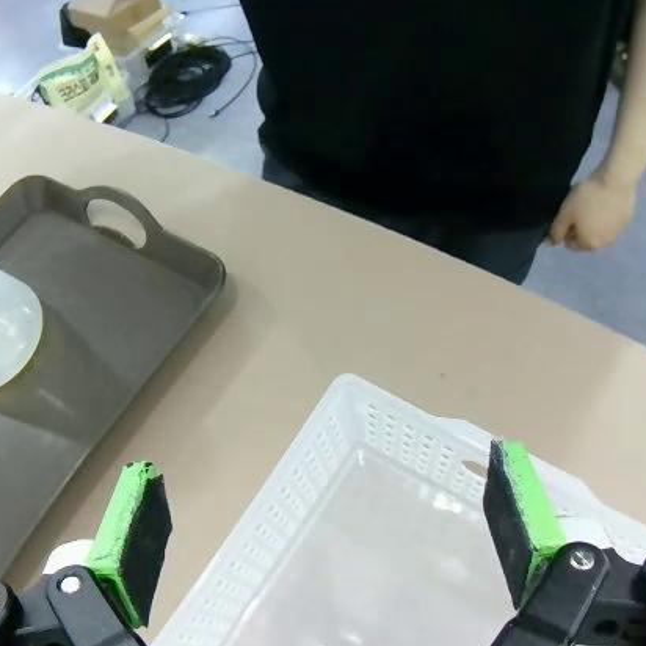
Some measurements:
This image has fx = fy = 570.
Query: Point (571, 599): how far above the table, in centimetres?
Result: 25.9 centimeters.
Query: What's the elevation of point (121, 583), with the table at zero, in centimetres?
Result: 25.1 centimeters.
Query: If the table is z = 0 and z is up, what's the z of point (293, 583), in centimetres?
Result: 0.0 centimeters.
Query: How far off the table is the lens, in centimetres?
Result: 35.5 centimeters.
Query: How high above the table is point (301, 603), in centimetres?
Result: 0.0 centimeters.
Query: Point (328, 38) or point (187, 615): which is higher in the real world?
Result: Point (328, 38).
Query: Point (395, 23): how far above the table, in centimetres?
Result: 12.2 centimeters.
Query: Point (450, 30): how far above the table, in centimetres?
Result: 12.0 centimeters.
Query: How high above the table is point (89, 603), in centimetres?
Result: 26.2 centimeters.
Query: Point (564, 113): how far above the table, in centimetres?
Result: 4.1 centimeters.
